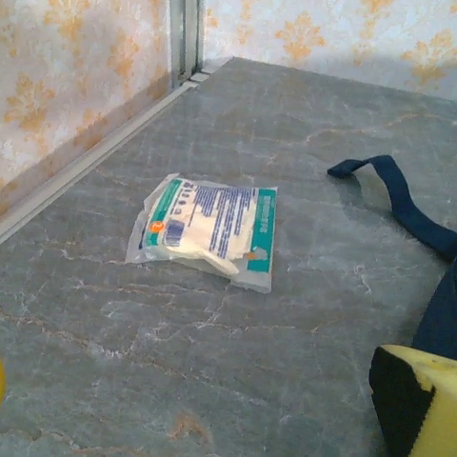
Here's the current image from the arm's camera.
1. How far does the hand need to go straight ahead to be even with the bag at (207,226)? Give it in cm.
15.7
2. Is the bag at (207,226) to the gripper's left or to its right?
right
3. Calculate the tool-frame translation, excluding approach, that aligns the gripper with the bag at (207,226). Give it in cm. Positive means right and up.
(1.6, -3.5)
